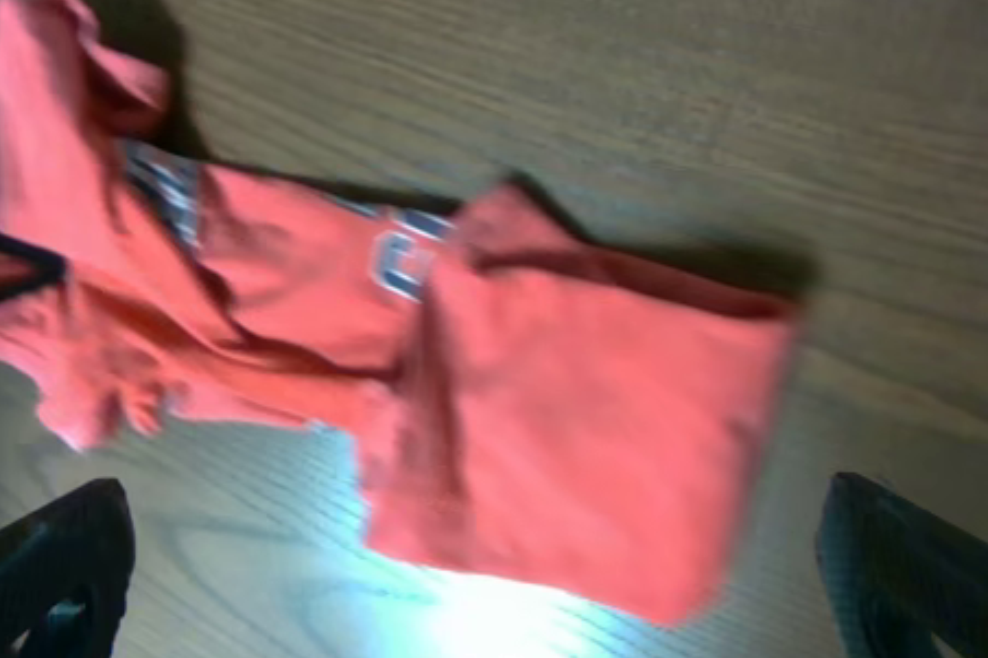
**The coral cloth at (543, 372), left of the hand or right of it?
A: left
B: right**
B: right

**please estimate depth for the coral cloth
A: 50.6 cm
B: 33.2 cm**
B: 33.2 cm

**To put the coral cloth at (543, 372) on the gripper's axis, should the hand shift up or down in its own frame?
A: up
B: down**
B: down

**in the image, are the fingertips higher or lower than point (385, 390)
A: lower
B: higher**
A: lower

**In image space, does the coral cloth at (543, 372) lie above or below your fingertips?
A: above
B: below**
A: above

